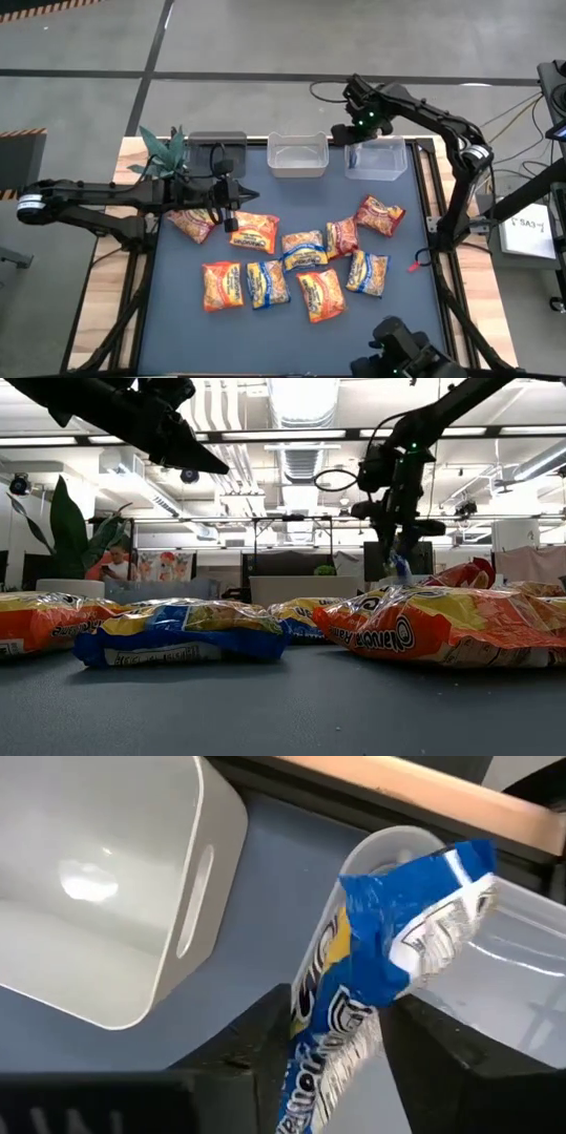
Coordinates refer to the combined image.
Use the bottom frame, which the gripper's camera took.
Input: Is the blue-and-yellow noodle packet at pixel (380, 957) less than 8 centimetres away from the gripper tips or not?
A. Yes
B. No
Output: A.
